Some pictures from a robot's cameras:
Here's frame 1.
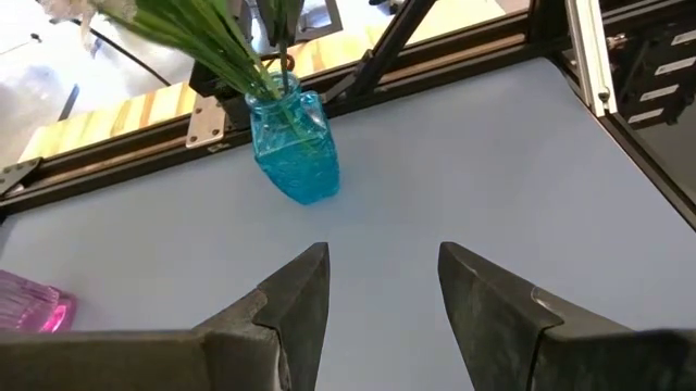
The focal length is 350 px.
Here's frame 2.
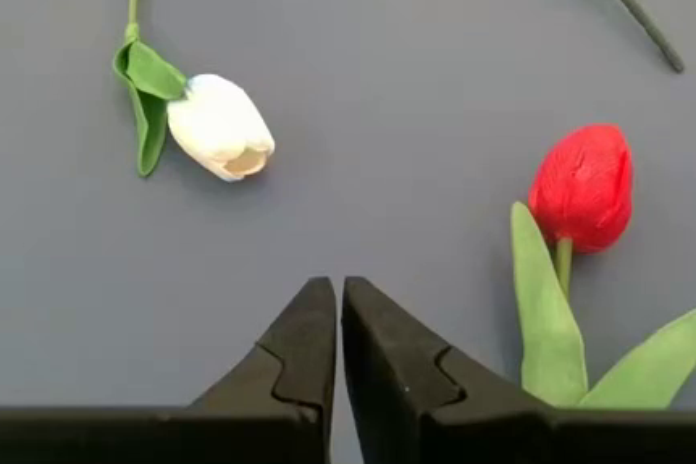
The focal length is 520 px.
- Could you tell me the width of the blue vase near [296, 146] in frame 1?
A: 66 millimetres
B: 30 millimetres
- A
